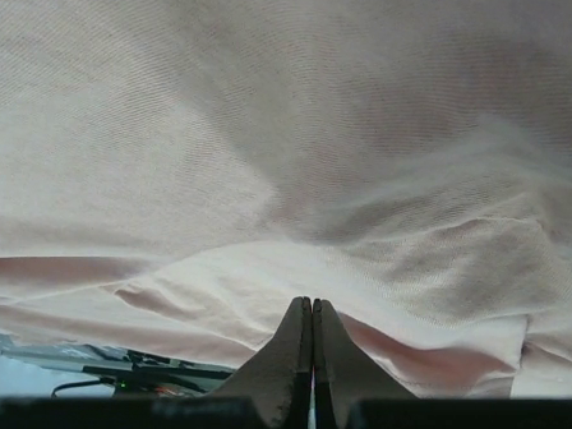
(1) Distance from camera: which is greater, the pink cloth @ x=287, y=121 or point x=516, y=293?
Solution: I think point x=516, y=293.
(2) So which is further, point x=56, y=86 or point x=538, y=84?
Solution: Point x=56, y=86.
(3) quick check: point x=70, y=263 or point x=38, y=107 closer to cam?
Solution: Pretty sure it's point x=38, y=107.
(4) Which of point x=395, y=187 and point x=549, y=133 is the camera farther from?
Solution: Point x=395, y=187, it's more distant.
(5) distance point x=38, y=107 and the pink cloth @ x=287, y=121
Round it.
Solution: 7 centimetres or so.
